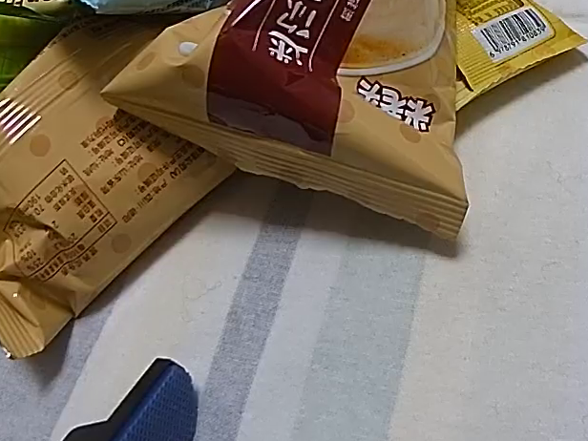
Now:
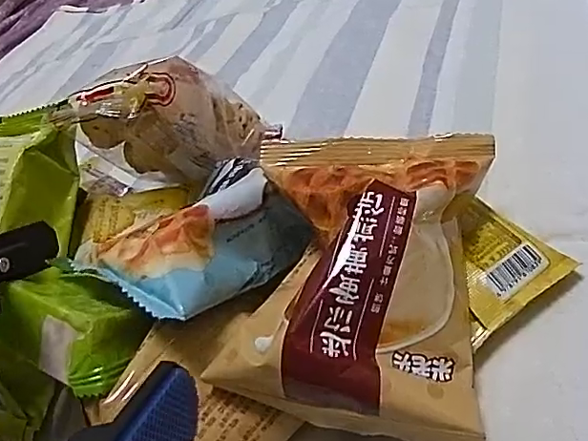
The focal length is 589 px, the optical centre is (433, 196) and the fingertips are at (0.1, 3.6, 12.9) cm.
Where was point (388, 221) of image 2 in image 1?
out of view
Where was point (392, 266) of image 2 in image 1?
out of view
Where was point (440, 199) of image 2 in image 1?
out of view
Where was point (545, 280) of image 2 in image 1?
[548, 49]
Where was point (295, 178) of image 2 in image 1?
out of view
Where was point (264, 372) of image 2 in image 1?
[186, 76]
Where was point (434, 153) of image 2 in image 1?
out of view
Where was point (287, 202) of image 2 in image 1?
out of view
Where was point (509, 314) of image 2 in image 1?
[502, 77]
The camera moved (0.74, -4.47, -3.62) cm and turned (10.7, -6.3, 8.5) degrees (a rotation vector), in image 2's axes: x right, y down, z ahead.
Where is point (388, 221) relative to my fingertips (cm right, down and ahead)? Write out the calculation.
Same point in image 1: out of view, so can't triangulate
Depth ≈ 16.7 cm
Right of the camera = (x − centre x) × depth / focal length = (388 − 433) × 16.7 / 589 = -1.3 cm
Down from the camera = (y − centre y) × depth / focal length = (221 − 196) × 16.7 / 589 = 0.7 cm
Offset = (right, down, depth) − fingertips = (-1.3, 0.7, 16.7) − (0.1, 3.6, 12.9) = (-1.4, -2.9, 3.8) cm
Between the fingers? no
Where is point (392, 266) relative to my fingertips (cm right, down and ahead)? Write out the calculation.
Same point in image 1: out of view, so can't triangulate
Depth ≈ 16.3 cm
Right of the camera = (x − centre x) × depth / focal length = (392 − 433) × 16.3 / 589 = -1.1 cm
Down from the camera = (y − centre y) × depth / focal length = (266 − 196) × 16.3 / 589 = 1.9 cm
Offset = (right, down, depth) − fingertips = (-1.1, 1.9, 16.3) − (0.1, 3.6, 12.9) = (-1.2, -1.7, 3.4) cm
Between the fingers? no
